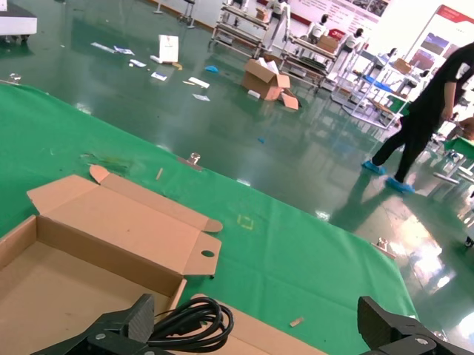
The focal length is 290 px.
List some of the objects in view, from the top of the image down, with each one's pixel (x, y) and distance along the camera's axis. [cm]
brown cardboard box: [261, 14], 621.9 cm
metal cart: [231, 37], 667.6 cm
white humanoid robot: [350, 43], 659.7 cm
brown cardboard box: [329, 44], 643.9 cm
white box: [168, 44], 382.0 cm
brown cardboard box: [401, 65], 598.8 cm
metal cart: [315, 75], 679.9 cm
brown cardboard box: [258, 78], 424.3 cm
metal clip: [194, 158], 83.9 cm
metal clip: [382, 243], 85.5 cm
brown cardboard box: [92, 250], 44.5 cm
brown cardboard box: [249, 336], 45.5 cm

